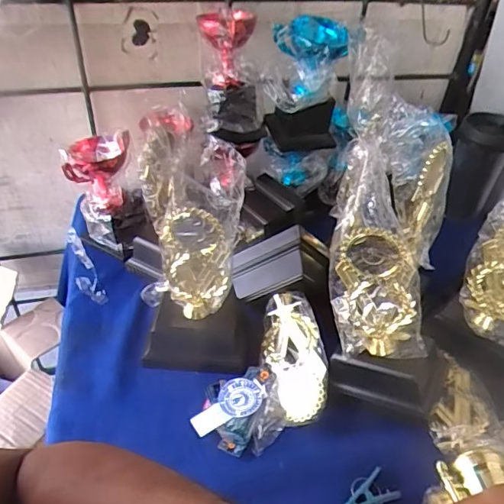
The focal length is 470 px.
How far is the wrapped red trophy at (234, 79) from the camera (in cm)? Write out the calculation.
Opposite edges: (230, 7), (241, 152)
True size: about 20.5 cm
Apparent size = sqrt((241 - 230)^2 + (152 - 7)^2) = 145 px
Distance = focal length * true size / apparent size = 470 * 20.5 / 145 = 66.4 cm
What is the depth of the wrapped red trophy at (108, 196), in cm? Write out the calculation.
Opposite edges: (95, 135), (123, 259)
True size: about 18.2 cm
Apparent size = sqrt((123 - 95)^2 + (259 - 135)^2) = 127 px
Distance = focal length * true size / apparent size = 470 * 18.2 / 127 = 67.4 cm
